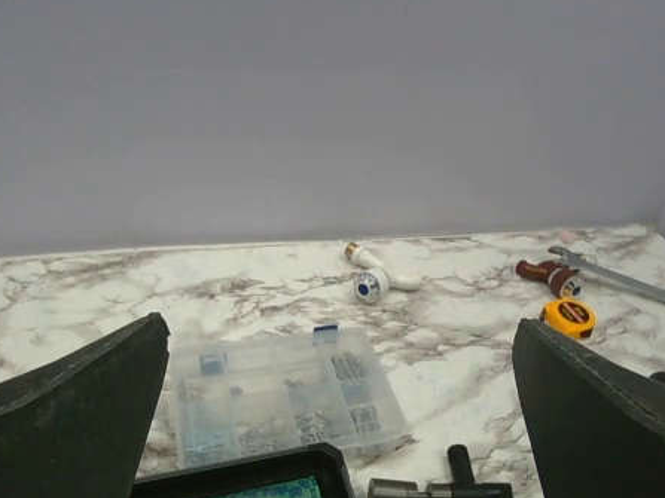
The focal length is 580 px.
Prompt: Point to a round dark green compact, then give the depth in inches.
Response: No round dark green compact in view, so I can't say.

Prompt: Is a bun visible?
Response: no

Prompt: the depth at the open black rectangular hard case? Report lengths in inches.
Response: 18.6 inches.

